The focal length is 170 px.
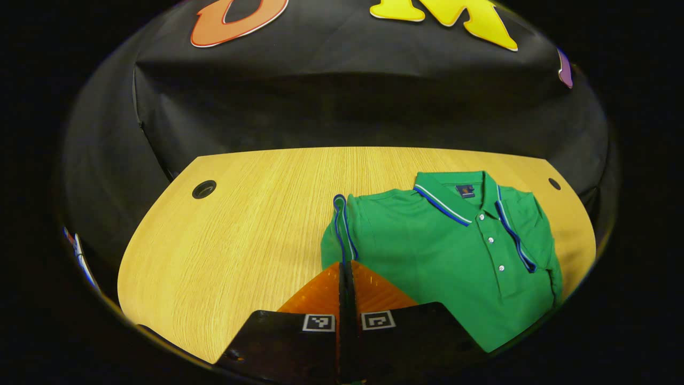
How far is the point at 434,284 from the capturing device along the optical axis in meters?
0.139

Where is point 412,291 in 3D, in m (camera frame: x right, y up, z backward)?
(0.072, -0.112, -0.137)

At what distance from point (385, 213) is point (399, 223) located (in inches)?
0.95

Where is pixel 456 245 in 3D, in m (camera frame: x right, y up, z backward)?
(0.145, -0.072, -0.170)

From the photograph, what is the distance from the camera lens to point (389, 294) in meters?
0.082

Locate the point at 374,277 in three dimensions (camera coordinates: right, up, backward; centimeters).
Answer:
(2.3, -6.7, -10.6)

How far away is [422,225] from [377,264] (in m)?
0.083

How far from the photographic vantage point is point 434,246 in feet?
0.570

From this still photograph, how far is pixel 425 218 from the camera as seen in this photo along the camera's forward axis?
0.205 metres

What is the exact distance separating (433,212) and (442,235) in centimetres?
4.2

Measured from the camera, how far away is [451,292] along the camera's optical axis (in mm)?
128

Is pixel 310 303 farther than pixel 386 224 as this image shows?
No

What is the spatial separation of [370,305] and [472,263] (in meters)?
0.165

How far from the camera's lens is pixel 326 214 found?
0.220 m

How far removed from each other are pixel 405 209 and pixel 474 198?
0.140 metres

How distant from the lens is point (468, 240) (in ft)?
0.564

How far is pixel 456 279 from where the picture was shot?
13.8cm

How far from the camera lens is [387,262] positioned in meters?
0.165

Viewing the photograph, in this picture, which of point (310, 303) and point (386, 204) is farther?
point (386, 204)

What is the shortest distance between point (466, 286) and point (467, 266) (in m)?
0.031
